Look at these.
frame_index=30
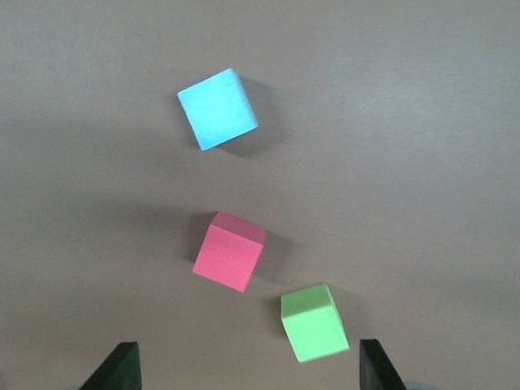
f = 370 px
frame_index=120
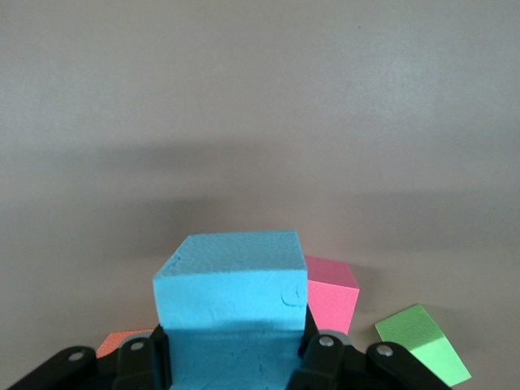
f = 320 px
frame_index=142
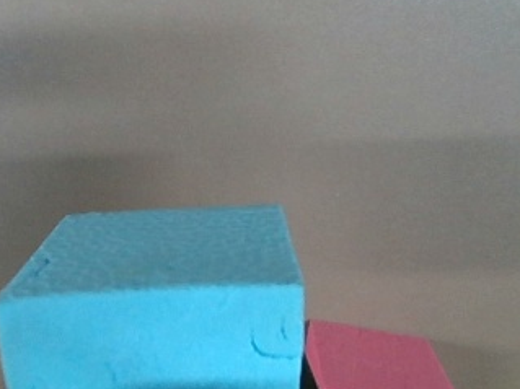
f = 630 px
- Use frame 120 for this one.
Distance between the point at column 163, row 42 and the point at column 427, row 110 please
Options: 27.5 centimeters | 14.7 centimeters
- 27.5 centimeters
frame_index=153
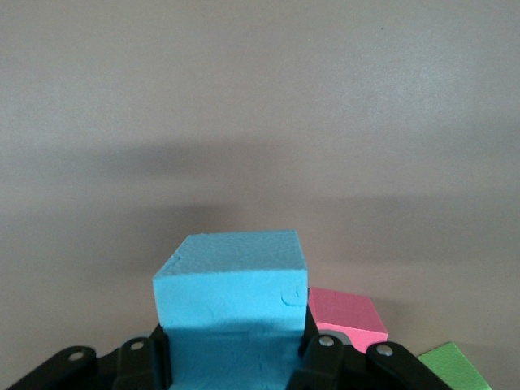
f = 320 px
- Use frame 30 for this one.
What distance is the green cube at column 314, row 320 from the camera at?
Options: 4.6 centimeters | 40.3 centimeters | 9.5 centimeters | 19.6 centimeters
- 40.3 centimeters
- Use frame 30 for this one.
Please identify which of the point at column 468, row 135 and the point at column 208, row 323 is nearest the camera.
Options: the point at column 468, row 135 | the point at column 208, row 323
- the point at column 468, row 135
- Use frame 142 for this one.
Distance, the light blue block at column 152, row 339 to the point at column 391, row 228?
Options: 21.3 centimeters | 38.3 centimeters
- 21.3 centimeters
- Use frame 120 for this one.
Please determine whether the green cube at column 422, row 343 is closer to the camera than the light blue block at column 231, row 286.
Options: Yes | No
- No
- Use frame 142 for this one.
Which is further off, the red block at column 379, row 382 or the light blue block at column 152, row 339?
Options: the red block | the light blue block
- the red block
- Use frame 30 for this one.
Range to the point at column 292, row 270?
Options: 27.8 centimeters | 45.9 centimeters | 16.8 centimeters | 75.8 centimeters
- 45.9 centimeters
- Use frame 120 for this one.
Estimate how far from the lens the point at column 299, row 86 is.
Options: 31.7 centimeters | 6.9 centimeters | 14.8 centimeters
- 31.7 centimeters
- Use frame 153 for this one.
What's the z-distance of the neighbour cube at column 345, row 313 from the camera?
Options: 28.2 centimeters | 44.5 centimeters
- 28.2 centimeters
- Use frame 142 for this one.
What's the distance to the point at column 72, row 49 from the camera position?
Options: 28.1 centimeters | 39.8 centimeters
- 28.1 centimeters
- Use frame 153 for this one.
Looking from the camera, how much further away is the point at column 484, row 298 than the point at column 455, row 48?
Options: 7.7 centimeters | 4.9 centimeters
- 4.9 centimeters
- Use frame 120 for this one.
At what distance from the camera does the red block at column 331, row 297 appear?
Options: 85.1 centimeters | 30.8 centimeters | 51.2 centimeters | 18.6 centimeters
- 30.8 centimeters
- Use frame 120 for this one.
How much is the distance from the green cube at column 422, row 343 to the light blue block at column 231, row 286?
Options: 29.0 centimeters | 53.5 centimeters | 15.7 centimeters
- 29.0 centimeters
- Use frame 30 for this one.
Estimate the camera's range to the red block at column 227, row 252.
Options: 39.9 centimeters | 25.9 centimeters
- 39.9 centimeters
